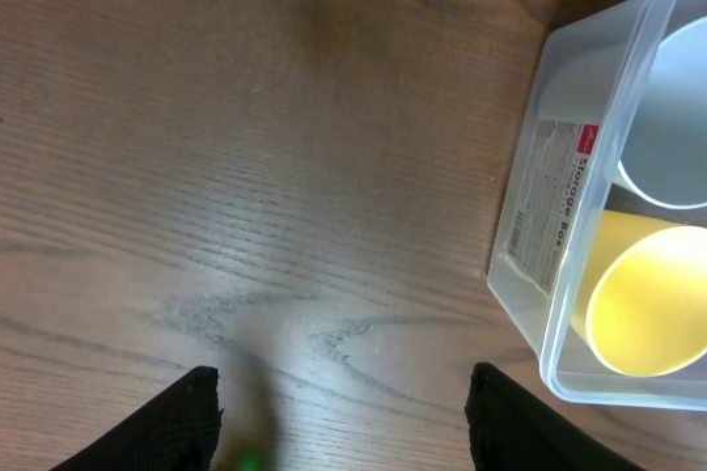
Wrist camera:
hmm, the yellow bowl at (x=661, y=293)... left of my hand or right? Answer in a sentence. Relative to my fingers, the yellow bowl at (x=661, y=293) is on my right.
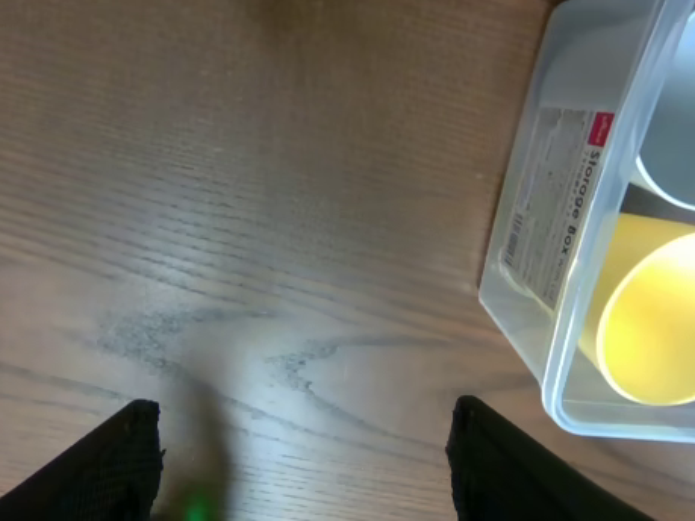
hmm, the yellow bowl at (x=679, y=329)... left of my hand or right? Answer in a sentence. Relative to my fingers, the yellow bowl at (x=679, y=329) is on my right.
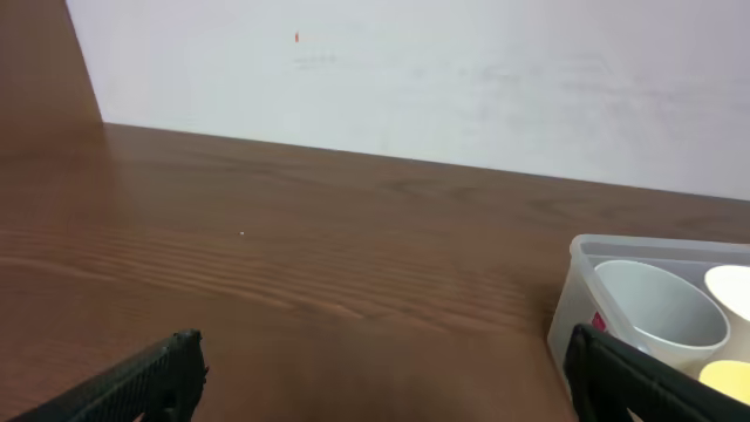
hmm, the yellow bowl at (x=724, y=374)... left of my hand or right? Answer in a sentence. Relative to my fingers, the yellow bowl at (x=724, y=374) is on my right.
